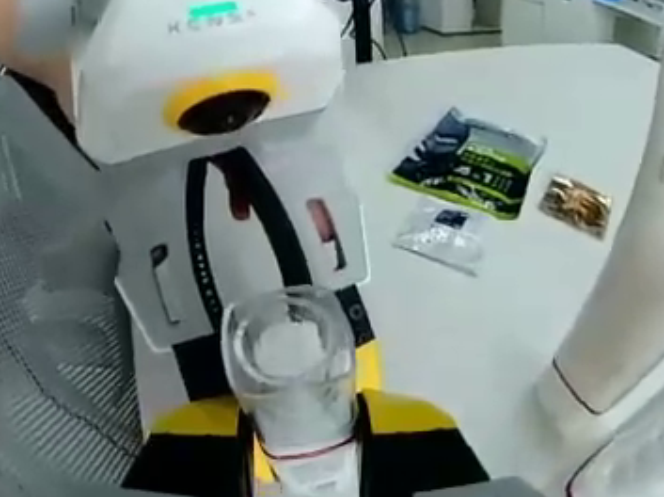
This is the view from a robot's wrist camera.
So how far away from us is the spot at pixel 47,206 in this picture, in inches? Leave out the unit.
9.9
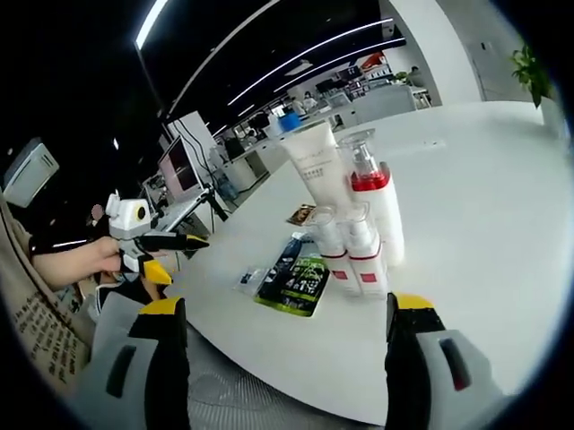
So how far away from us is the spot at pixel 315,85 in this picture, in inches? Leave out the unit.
152.7
